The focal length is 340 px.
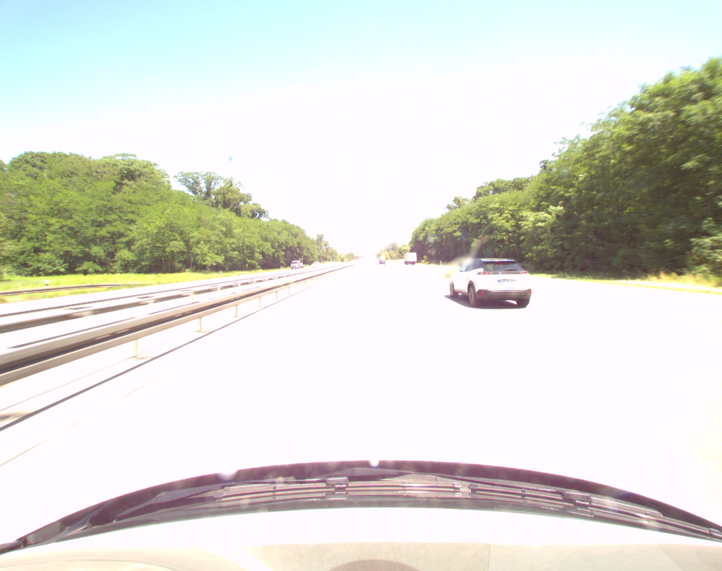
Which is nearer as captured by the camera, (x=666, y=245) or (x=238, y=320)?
(x=238, y=320)

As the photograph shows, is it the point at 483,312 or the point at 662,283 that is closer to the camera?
the point at 483,312

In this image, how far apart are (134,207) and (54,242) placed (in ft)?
45.0

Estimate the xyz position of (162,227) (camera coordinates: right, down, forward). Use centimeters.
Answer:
(-3457, -1024, 5839)

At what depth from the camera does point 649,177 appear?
2013cm

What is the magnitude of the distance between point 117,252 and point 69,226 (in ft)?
27.1

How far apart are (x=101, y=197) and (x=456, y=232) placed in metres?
68.3

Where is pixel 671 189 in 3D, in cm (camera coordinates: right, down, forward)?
(1958, -603, 2040)

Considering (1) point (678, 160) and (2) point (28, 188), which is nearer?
(1) point (678, 160)

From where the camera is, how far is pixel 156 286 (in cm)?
3665

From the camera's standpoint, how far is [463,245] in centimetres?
7064

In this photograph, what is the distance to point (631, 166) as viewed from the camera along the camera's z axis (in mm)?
22178

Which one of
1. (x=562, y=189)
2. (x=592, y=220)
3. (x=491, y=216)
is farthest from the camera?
(x=491, y=216)

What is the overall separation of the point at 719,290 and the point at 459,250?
59884 mm

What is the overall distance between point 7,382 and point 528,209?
158ft

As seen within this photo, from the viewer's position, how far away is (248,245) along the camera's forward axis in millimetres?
74855

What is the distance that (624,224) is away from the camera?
2493 cm

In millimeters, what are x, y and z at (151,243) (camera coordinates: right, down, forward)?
(-35603, -7299, 57059)

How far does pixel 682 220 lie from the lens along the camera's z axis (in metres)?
19.0

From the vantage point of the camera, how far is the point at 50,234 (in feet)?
193

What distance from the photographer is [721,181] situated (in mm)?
17287

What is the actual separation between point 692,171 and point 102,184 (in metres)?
82.1

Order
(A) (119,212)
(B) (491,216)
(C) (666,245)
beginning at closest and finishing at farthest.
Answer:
(C) (666,245) < (B) (491,216) < (A) (119,212)
